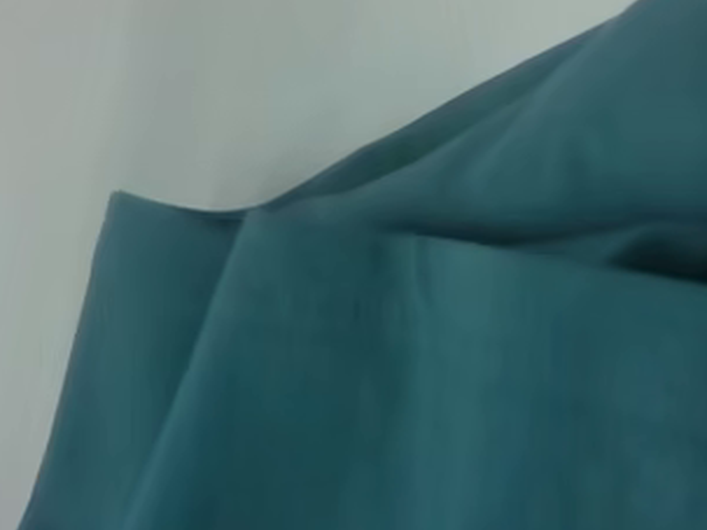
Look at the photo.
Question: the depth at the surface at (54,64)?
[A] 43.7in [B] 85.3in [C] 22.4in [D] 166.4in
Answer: C

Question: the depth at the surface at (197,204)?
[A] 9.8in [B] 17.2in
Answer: B

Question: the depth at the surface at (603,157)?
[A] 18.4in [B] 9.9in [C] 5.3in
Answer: B

